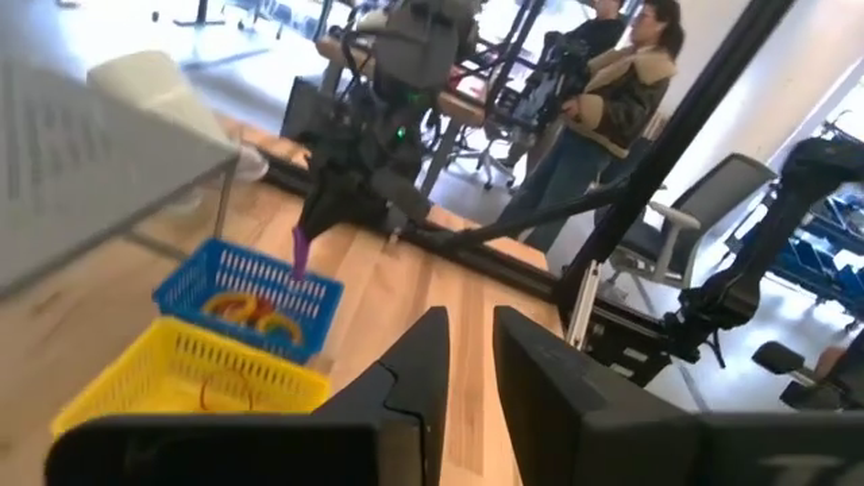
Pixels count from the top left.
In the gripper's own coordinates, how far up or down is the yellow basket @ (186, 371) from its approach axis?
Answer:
Down by 17.4 cm
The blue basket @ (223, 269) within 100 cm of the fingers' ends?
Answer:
Yes
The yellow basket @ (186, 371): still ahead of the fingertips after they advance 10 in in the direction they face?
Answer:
No
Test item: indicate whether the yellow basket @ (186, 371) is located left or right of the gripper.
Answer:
Left
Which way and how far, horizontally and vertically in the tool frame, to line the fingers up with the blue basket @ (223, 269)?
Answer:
Left by 24.2 cm, down by 13.0 cm
